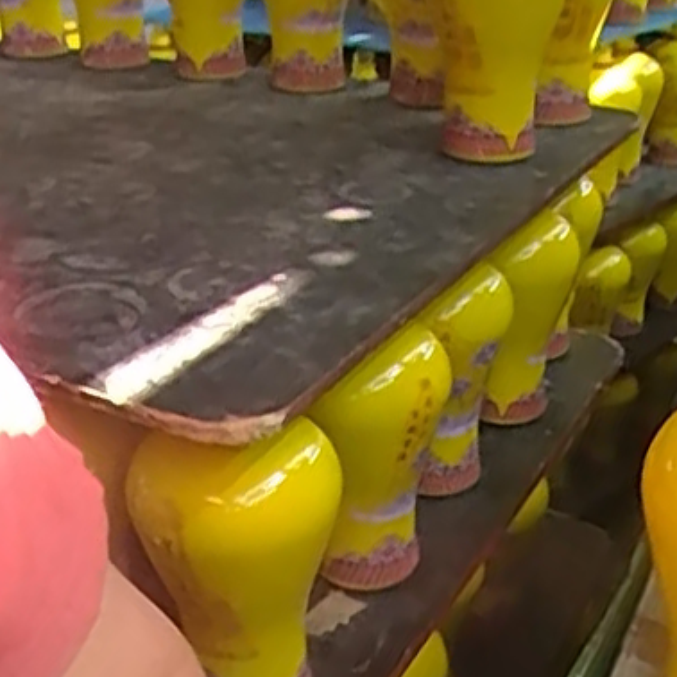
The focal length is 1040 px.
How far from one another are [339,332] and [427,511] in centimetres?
28.5

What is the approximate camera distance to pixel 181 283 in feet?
1.775

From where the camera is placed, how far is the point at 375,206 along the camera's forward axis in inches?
24.97

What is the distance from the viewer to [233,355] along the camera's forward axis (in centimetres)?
47.6

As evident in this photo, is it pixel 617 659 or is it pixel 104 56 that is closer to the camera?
pixel 617 659

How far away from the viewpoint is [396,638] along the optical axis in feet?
2.075

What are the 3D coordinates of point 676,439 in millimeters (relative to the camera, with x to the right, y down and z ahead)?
(135, 40, 414)

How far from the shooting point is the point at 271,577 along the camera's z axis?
52.4cm

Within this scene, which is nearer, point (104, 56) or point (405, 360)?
point (405, 360)

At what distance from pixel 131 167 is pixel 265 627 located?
0.343 meters

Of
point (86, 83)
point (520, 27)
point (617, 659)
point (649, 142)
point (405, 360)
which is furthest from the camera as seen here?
point (649, 142)

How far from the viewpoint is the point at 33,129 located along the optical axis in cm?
79.6

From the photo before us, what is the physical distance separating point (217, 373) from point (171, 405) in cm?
3.1

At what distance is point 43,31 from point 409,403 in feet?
2.128

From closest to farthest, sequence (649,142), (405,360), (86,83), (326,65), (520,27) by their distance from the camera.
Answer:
1. (405,360)
2. (520,27)
3. (326,65)
4. (86,83)
5. (649,142)

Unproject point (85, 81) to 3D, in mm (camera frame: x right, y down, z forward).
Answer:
(-228, -231, 937)

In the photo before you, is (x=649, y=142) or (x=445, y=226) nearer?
(x=445, y=226)

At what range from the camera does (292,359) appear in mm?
470

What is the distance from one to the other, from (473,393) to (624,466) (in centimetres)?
89.4

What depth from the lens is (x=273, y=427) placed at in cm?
42.9

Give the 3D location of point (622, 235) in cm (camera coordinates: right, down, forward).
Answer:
(34.8, -12.6, 127.2)

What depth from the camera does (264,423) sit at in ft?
1.402

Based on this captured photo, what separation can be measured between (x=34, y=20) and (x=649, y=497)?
2.732ft
